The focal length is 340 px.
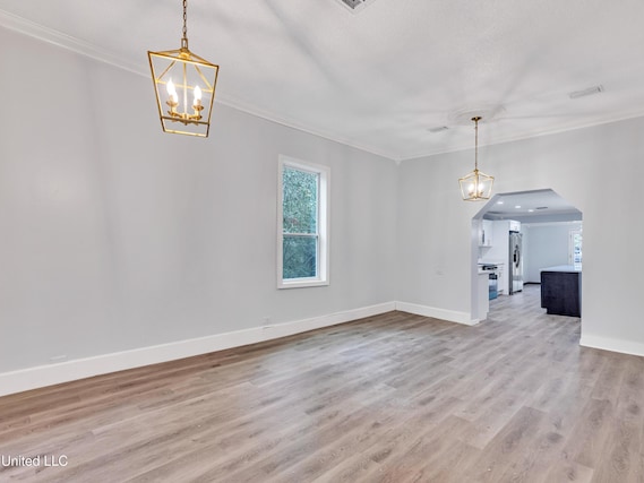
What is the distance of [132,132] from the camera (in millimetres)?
3512

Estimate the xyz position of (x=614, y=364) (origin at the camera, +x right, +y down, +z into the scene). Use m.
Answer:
(3.36, 1.42, 3.81)

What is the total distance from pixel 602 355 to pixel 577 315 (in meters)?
2.70

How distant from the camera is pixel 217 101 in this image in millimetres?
4072

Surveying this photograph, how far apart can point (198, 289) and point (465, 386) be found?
119 inches

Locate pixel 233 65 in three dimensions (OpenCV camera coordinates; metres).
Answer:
(-0.88, -1.76, 3.40)

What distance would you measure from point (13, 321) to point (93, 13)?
2620 mm

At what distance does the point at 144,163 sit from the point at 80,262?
115 cm

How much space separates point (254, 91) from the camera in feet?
13.1

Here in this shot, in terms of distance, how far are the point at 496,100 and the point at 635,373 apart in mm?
3368

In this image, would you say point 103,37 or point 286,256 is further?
point 286,256

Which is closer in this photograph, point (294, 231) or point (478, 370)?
point (478, 370)

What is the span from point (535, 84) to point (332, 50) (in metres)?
2.23

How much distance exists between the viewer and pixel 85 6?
2.65 m

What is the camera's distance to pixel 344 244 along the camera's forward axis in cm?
575

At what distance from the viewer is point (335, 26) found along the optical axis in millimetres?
2720

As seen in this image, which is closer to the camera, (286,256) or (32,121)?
(32,121)

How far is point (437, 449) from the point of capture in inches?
88.0

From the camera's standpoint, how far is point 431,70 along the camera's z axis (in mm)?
3347

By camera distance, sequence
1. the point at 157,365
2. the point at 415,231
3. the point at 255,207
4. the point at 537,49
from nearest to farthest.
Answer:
the point at 537,49, the point at 157,365, the point at 255,207, the point at 415,231

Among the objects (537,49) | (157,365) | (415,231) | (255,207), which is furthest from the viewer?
(415,231)

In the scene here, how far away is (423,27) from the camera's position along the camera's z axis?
8.85 feet

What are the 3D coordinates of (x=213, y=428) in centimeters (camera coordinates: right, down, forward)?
(-78, 135, 248)
